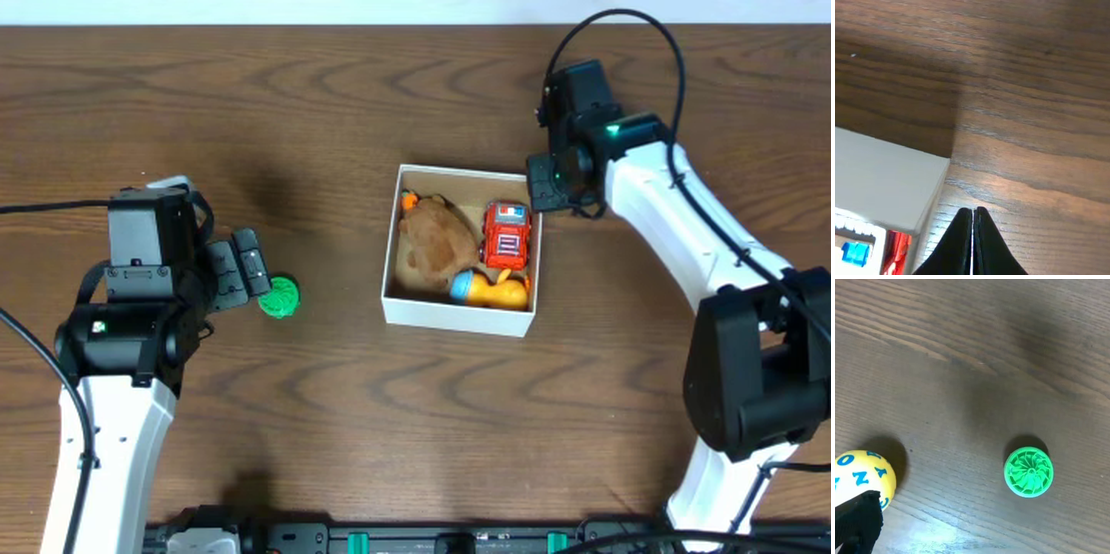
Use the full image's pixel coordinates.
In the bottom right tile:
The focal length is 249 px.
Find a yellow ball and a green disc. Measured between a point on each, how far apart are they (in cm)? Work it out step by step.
Yellow ball: at (856, 479), depth ≈ 21.2 cm
Green disc: at (1028, 470), depth ≈ 25.5 cm
Difference across the image ≈ 15.3 cm
Depth difference = 25.5 − 21.2 = 4.3 cm
Total distance = √(difference across the image² + depth difference²) = √(15.3² + 4.3²) = 15.9 cm
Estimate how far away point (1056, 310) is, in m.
0.317
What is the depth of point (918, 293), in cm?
31.0
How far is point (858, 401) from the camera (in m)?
0.284
